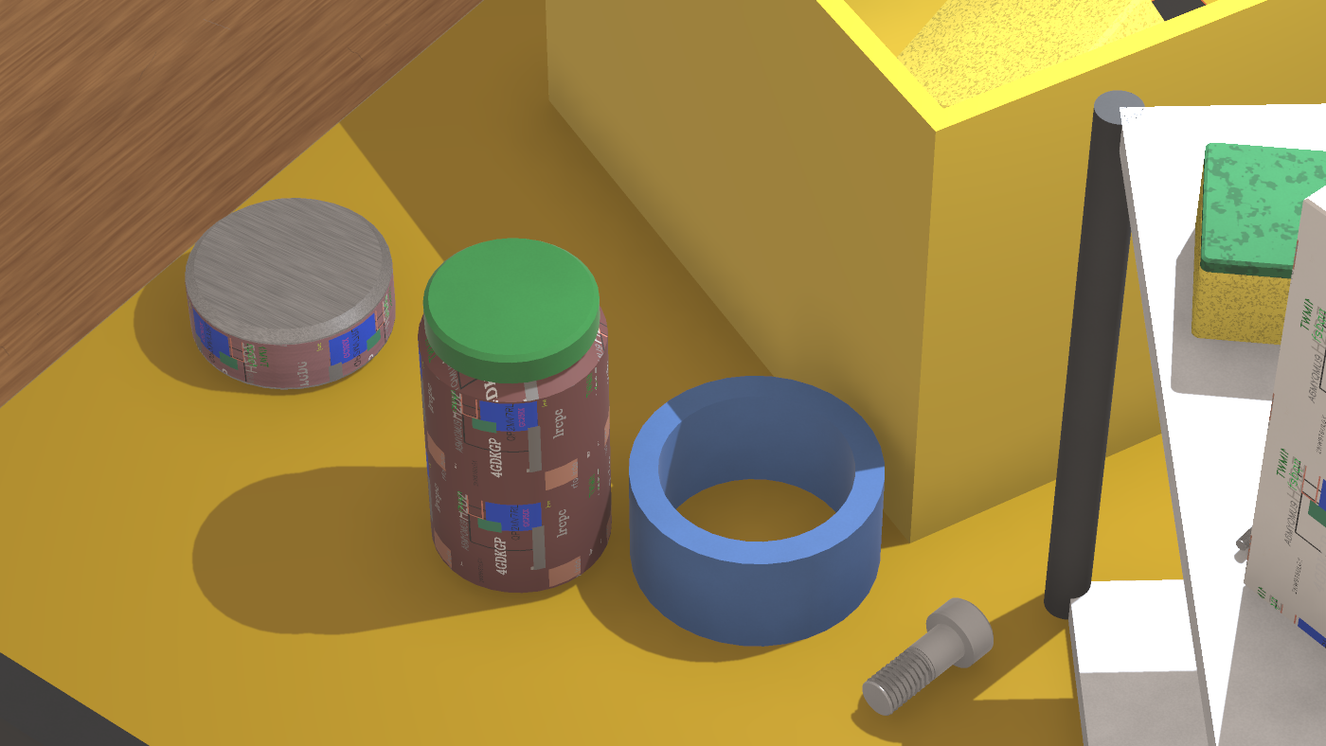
Pixel column 1002, row 623 lies at roughly 1.51 m from the camera.
The z-distance from the camera to the bolt at column 931, row 655 is 1.47 m.
Comparing how far pixel column 463, row 6 and the can at column 291, row 293 are from the camera, the nearer is the can at column 291, row 293.
The distance from the camera to the jar at column 516, row 415 is 1.44 m.
Pixel column 877, row 220 appears at a camera distance of 1.45 m.
The photo places pixel column 725, row 157 at a depth of 1.56 m.
